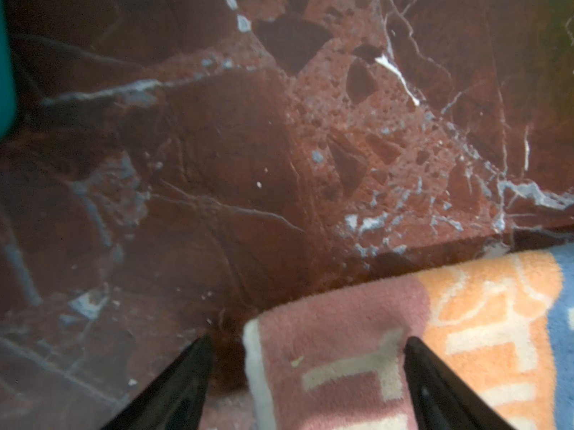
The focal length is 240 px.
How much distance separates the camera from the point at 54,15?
0.10 meters

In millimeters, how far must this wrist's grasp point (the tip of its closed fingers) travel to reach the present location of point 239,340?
28

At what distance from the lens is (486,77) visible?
10.7cm

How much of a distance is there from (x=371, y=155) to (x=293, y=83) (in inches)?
1.74

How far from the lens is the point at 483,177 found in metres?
0.11

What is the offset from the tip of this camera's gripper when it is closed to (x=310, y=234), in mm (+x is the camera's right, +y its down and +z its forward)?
(3, -43, 9)

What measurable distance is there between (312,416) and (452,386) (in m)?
0.05

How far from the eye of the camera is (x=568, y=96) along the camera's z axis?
0.11 metres

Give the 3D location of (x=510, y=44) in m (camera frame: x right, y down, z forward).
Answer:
(0.108, -0.077, 0.107)

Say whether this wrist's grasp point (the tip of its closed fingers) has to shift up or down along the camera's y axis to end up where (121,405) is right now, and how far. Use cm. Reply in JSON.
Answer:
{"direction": "down", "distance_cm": 1.9}

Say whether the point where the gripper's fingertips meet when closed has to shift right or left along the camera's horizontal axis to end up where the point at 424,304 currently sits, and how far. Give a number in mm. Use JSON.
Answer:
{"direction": "right", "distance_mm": 46}

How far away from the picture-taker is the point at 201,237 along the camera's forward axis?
0.10 metres

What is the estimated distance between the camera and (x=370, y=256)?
0.10m

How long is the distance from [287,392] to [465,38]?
162 mm

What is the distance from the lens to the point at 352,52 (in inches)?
4.08

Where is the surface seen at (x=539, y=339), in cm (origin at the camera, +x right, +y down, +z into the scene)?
(10.9, 5.0, 9.5)

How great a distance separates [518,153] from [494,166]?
0.01 m

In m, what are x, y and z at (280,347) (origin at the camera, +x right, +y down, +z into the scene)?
(-0.002, 0.044, 0.087)

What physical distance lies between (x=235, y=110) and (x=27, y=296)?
10.2cm

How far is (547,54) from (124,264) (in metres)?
0.21

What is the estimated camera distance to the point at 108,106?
3.91 inches

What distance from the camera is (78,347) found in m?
0.10
